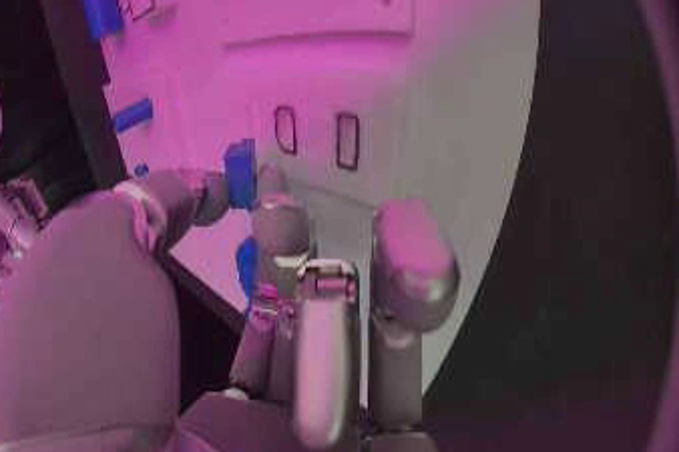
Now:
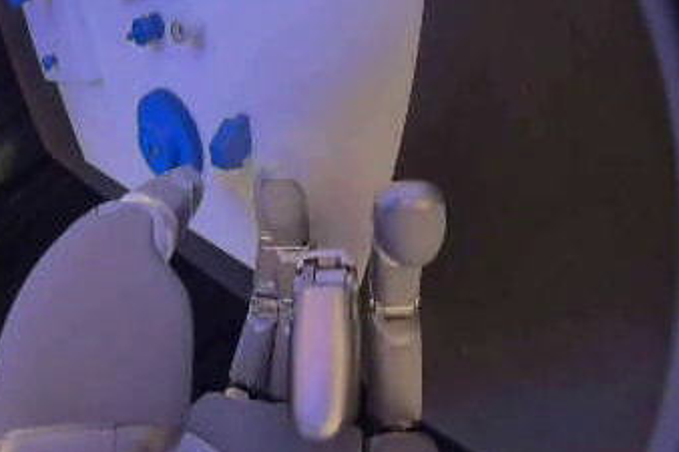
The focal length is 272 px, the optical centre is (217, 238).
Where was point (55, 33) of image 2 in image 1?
[147, 149]
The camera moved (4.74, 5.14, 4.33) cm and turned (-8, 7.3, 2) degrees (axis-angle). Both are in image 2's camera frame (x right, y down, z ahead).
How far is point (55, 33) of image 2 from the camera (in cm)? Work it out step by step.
Same point in image 1: (147, 149)
Lens distortion: too large to triangulate
Estimated depth ≈ 21.0 cm
